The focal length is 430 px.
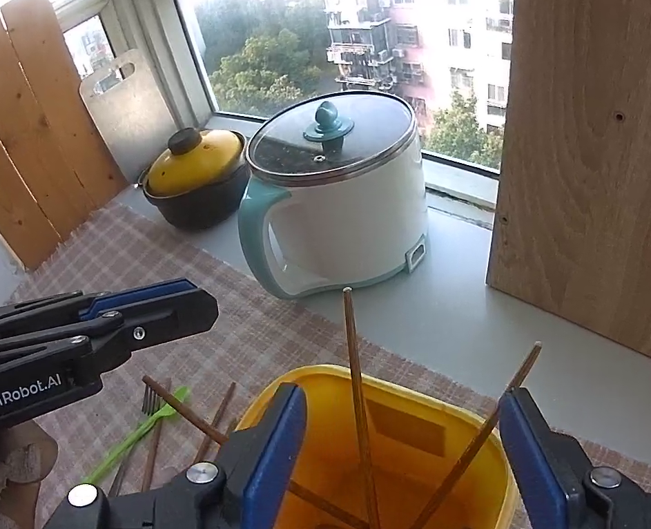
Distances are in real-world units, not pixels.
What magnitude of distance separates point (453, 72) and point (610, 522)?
48.0cm

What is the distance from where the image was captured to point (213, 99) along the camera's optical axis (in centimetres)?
81.2

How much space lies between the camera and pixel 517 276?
378 mm

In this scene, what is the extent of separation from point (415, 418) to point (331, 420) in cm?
6.3

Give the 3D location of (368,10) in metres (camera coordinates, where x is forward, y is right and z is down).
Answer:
(0.453, 0.040, -0.311)

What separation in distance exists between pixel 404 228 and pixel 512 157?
132mm

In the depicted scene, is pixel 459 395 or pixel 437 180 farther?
pixel 437 180

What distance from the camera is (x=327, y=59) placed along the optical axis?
1.822 feet

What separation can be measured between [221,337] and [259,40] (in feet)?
1.522

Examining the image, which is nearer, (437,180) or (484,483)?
(484,483)

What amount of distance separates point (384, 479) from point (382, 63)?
0.472m

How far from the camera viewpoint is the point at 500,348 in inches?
14.19

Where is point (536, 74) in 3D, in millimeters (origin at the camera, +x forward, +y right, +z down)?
(262, 149, -143)

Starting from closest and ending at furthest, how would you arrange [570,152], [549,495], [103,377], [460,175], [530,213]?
[549,495], [570,152], [530,213], [103,377], [460,175]

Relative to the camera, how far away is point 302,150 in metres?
0.384

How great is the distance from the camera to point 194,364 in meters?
0.433

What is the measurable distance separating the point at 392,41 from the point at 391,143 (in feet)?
0.663

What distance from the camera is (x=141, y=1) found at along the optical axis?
2.051 ft

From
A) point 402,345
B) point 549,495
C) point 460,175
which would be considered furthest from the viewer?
point 460,175

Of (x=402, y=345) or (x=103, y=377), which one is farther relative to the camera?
(x=103, y=377)

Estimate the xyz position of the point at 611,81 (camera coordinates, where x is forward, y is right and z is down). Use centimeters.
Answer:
(22.2, 18.9, -13.0)

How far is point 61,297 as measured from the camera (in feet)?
0.611

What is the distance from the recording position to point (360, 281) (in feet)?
1.424
